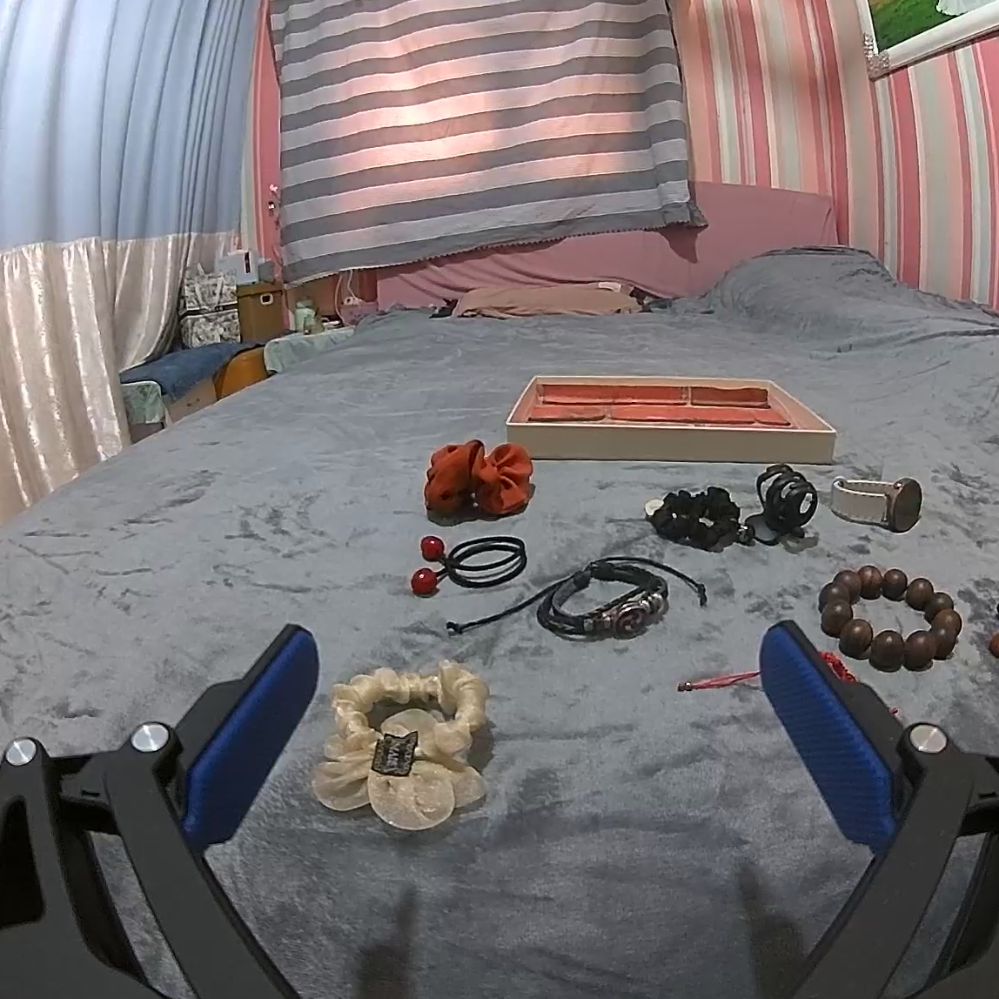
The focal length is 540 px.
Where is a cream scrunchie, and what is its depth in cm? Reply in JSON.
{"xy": [415, 801], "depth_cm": 16.1}
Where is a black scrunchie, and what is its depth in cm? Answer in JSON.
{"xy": [687, 526], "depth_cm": 34.3}
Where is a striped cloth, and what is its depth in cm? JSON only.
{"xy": [479, 70], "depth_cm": 173.8}
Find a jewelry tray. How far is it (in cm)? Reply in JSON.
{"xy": [740, 409], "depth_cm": 67.2}
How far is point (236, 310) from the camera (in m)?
1.969
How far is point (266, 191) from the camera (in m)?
2.054
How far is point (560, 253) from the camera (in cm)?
202.1
